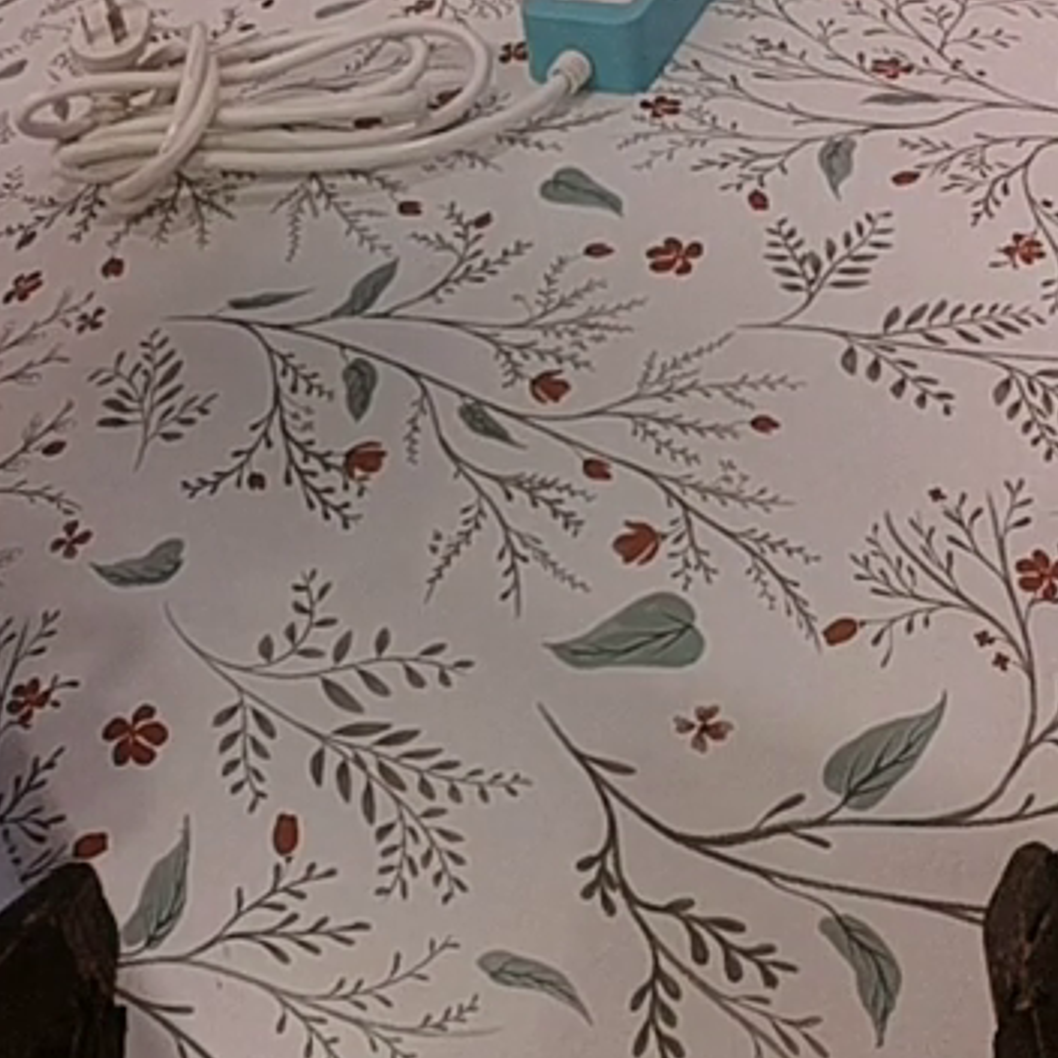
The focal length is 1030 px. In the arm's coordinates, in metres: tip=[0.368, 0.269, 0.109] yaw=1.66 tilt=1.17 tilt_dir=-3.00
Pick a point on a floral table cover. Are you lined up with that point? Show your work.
Floral table cover: pixel (551, 587)
Where the gripper would land if lowered vertically: (630, 1035)
Error right in the image ≈ -0.012 m
Error up in the image ≈ 0.102 m
Image right, in the arm's axes = (cos(yaw), sin(yaw)) = (cos(1.66), sin(1.66)) = (-0.089, 0.996)
Image up, in the arm's axes = (-sin(yaw), cos(yaw)) = (-0.996, -0.089)
Move = error right · image right + error up · image up = -0.012 · (-0.089, 0.996) + 0.102 · (-0.996, -0.089) = (-0.101, -0.021) m
Target = tip + move = (0.368, 0.269) + (-0.101, -0.021) = (0.267, 0.248) m
Length of the move = √((-0.101)² + (-0.021)²) = 0.103 m
Lined up (within 0.02 m)? 0.103 ≥ 0.02, so no
